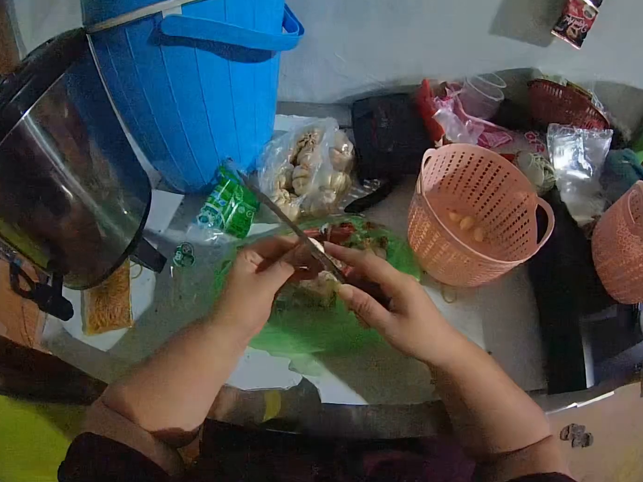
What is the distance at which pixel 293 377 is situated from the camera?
1.038 feet

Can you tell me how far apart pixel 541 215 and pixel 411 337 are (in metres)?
0.250

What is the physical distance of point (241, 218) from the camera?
1.304 ft

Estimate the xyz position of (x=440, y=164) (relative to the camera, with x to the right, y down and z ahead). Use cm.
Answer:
(16.7, -11.0, 37.1)

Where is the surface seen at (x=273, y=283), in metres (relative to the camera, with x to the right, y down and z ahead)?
(-0.047, 0.041, 0.272)

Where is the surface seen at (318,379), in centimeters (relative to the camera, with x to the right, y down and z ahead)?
(-0.6, 16.6, 31.7)

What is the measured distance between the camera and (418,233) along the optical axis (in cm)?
33.9

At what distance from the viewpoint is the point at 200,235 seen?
1.284 feet

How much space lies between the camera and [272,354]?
0.330 meters

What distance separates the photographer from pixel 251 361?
0.327 meters

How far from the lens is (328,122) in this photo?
43.2cm

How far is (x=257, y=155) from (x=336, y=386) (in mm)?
340

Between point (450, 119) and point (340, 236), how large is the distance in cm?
25.9

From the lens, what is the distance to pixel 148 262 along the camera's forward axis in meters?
0.377

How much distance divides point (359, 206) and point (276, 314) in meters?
0.202

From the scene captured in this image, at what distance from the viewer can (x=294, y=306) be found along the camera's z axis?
35.2cm

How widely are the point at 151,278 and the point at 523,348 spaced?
0.560 metres
